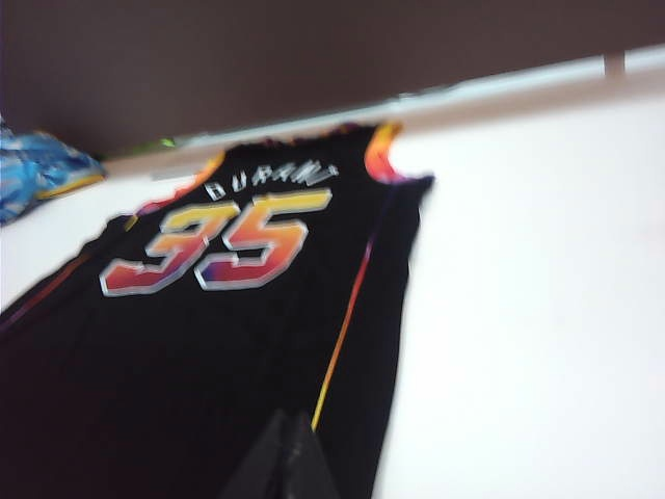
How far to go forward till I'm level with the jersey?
25.0 centimetres.
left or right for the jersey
Left.
